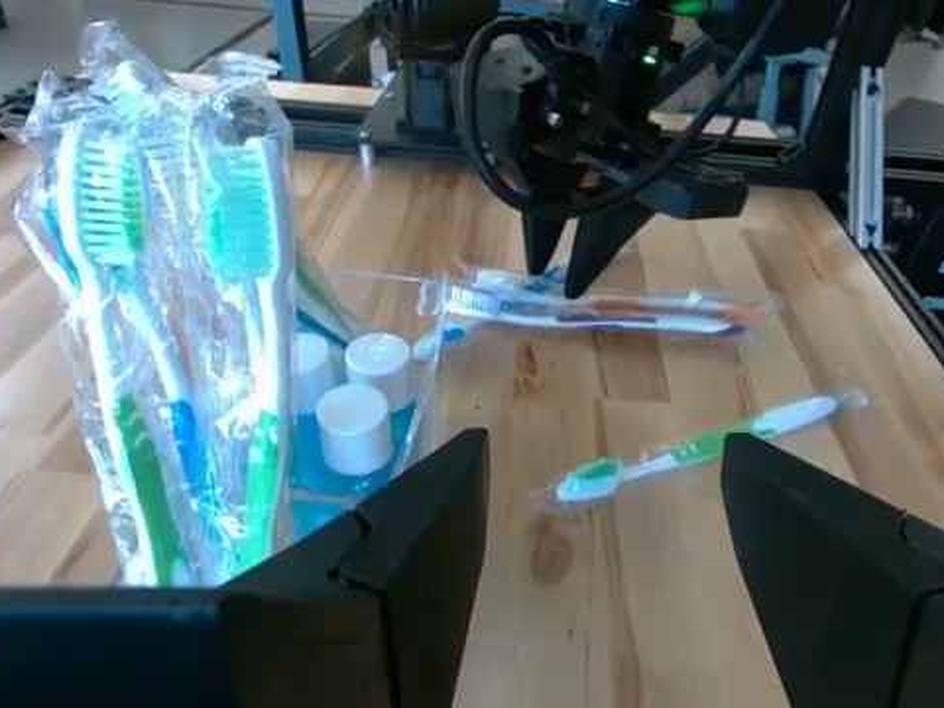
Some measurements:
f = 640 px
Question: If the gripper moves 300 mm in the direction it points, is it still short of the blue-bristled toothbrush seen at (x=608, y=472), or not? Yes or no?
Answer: no

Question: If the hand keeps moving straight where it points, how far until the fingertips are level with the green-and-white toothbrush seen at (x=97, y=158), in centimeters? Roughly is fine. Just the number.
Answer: 6

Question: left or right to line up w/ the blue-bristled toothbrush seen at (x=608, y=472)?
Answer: right

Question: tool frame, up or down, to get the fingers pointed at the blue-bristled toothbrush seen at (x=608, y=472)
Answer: down

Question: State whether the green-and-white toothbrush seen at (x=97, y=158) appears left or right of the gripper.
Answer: left

